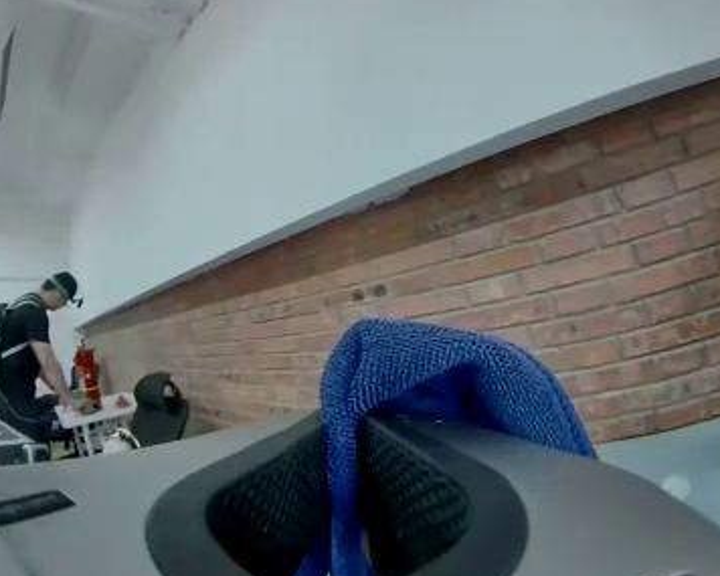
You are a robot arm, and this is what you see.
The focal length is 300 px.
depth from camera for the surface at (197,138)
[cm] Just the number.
108.6
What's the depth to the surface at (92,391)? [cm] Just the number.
166.6
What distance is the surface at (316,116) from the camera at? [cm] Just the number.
72.5
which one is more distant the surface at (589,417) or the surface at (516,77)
surface at (589,417)
